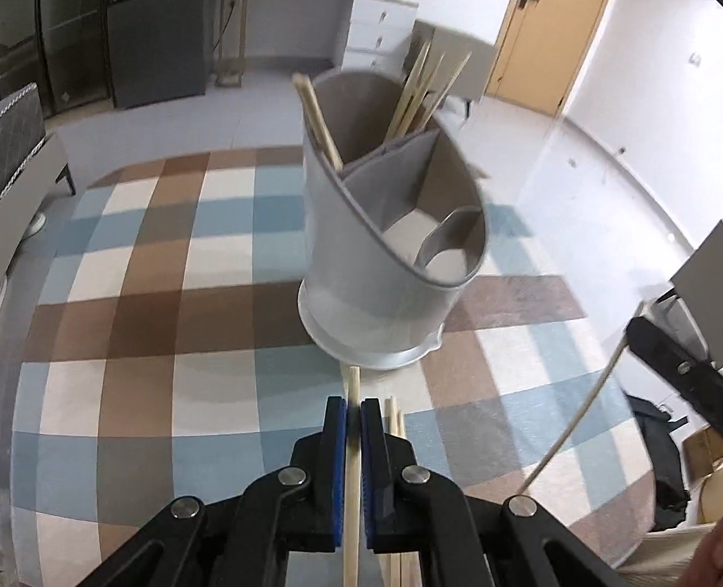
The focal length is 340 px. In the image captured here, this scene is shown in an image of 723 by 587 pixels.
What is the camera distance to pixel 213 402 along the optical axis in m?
0.211

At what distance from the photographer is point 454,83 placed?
4.926 feet

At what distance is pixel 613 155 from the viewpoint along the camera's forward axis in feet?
6.702

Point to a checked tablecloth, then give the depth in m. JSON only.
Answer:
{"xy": [140, 302], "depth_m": 0.247}

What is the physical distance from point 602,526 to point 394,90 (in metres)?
0.371

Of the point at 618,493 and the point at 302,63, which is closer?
the point at 618,493

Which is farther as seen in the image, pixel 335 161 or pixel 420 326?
pixel 420 326

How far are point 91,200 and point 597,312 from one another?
1.215 metres

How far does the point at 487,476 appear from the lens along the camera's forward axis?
210 millimetres

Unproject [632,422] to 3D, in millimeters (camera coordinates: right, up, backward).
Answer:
(287, -126, -257)

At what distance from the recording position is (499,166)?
1336 mm

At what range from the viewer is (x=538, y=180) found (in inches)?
53.24

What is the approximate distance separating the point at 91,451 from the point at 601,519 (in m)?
0.410

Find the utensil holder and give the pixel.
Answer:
[384, 236]

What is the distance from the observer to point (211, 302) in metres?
0.261

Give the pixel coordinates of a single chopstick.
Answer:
(350, 530)

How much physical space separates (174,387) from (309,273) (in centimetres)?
12.7

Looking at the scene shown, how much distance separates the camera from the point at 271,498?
0.208ft

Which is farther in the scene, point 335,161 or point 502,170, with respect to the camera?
point 502,170

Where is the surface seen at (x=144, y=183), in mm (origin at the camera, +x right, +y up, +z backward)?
(-264, 143, -347)
